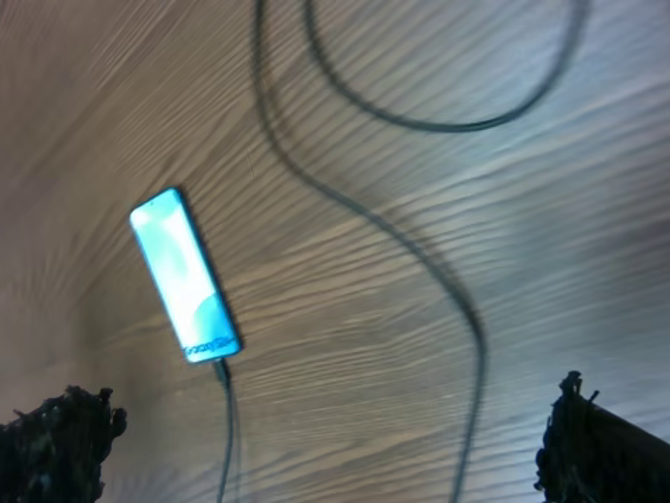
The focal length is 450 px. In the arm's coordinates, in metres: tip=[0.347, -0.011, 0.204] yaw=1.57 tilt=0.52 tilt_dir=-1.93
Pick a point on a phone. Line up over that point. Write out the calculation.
Phone: at (183, 273)
Going straight down, the gripper lands at: (497, 230)
Offset right in the image ≈ -0.265 m
Offset up in the image ≈ -0.066 m
Image right, in the arm's axes = (cos(yaw), sin(yaw)) = (cos(1.57), sin(1.57)) = (0.001, 1.000)
Image up, in the arm's axes = (-sin(yaw), cos(yaw)) = (-1.000, 0.001)
Move = offset right × image right + offset up × image up = -0.265 × (0.001, 1.000) + (-0.066) × (-1.000, 0.001) = (0.066, -0.265) m
Goal = tip + move = (0.347, -0.011) + (0.066, -0.265) = (0.413, -0.276) m
Length of the move = √(0.066² + (-0.265)²) = 0.273 m
Lined up to begin with (within 0.02 m)? 0.273 ≥ 0.02, so no
